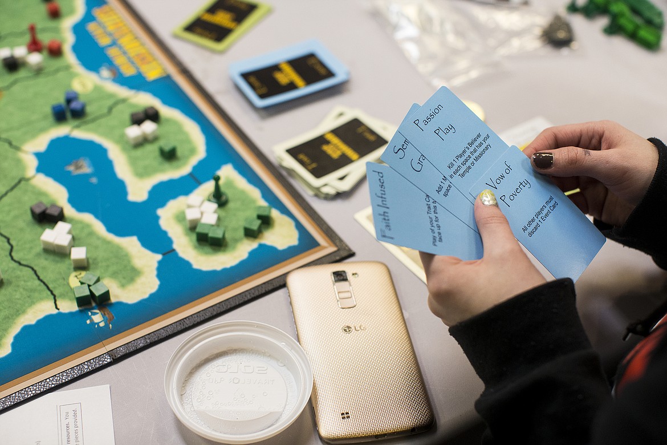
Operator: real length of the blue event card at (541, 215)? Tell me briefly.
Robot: I'd say 8.4 centimetres.
